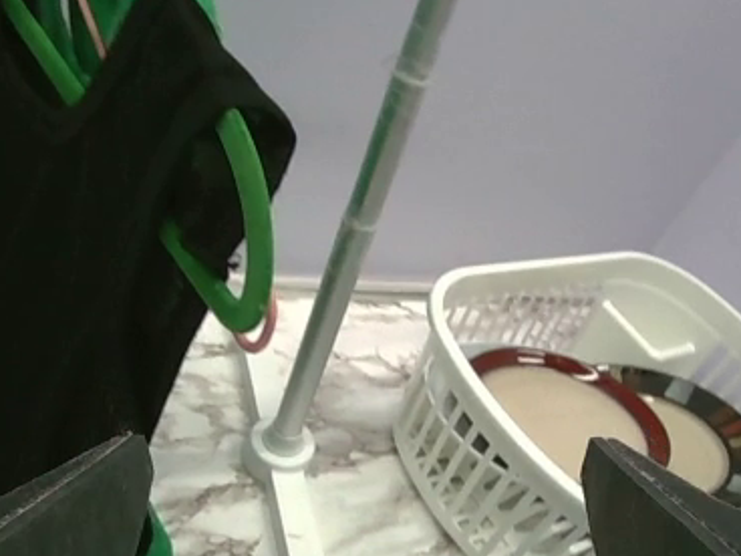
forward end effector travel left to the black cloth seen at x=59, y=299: 16.1 cm
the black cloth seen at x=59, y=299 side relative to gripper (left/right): left
